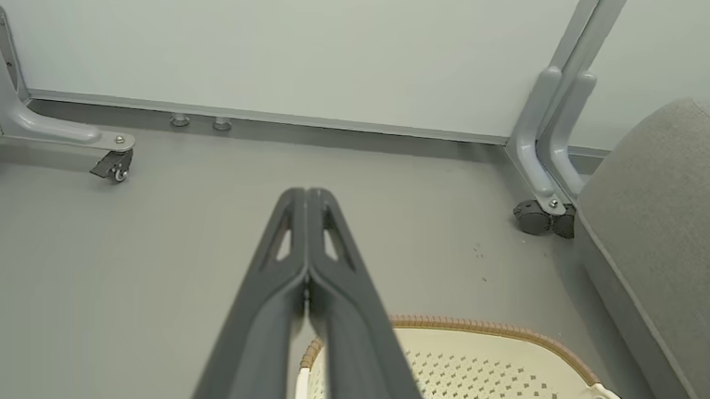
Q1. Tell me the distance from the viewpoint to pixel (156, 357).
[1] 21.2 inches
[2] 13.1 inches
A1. [1]

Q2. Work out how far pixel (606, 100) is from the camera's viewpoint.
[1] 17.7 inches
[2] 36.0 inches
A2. [2]

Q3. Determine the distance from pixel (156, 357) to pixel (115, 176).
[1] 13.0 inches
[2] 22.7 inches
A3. [1]

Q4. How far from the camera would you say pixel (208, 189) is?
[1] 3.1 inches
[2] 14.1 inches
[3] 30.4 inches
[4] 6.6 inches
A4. [3]

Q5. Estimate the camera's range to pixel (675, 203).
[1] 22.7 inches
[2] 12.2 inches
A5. [1]

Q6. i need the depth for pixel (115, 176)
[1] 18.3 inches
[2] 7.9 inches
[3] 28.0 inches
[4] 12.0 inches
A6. [3]

